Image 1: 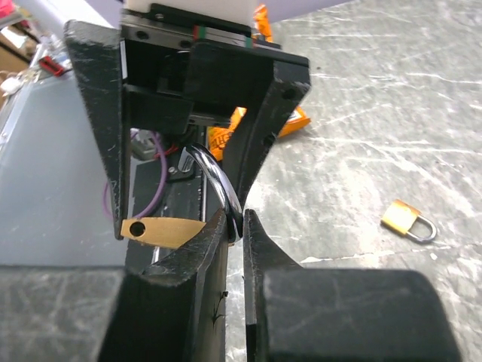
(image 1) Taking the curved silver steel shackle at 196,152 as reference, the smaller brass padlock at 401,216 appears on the right side in the photo.
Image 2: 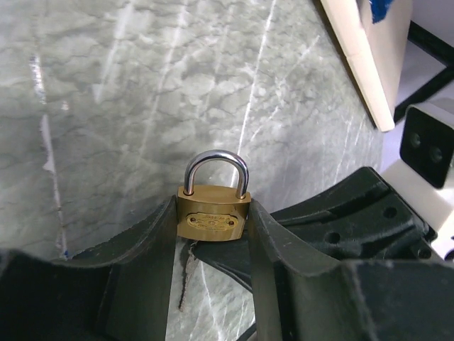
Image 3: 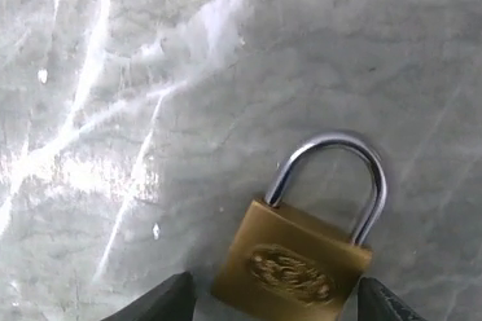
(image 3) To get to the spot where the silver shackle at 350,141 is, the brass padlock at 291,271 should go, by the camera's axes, 1.6 centimeters to the right, 3.6 centimeters up and 0.8 centimeters back.
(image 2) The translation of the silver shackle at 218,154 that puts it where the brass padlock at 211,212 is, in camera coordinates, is 0.3 centimeters to the left, 2.9 centimeters down and 0.5 centimeters forward.
